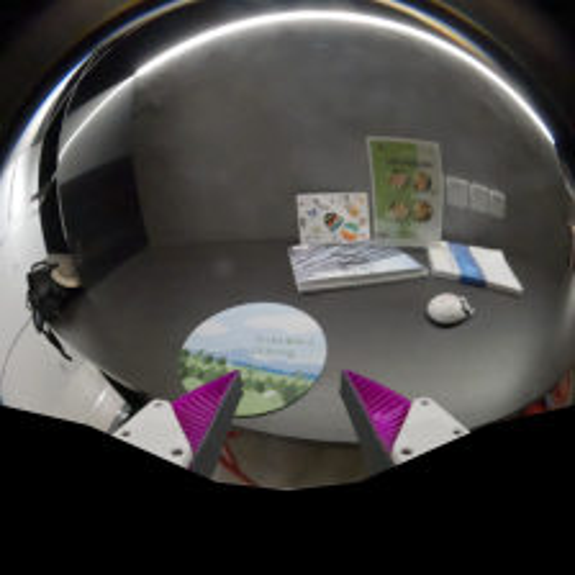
range to the dark table at column 155, row 296 (cm) = 48.1
the spot at column 388, row 281 distance from the spot at column 404, row 250 (cm) = 21.3
small pale computer mouse (x, y) = column 450, row 309
green poster pixel = column 401, row 191
pixel of the round mouse mat = column 265, row 352
